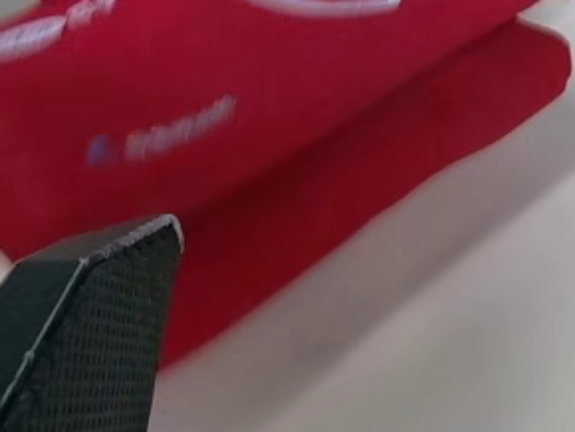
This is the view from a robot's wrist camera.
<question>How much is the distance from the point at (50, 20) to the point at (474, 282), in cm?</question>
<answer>~16.3 centimetres</answer>
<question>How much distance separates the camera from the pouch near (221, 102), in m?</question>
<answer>~0.224 metres</answer>
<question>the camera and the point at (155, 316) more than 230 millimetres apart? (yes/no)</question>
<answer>no</answer>
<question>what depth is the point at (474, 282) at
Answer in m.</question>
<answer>~0.234 metres</answer>
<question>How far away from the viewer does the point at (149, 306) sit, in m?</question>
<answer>~0.091 metres</answer>
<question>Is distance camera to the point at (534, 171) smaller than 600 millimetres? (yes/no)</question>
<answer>yes</answer>
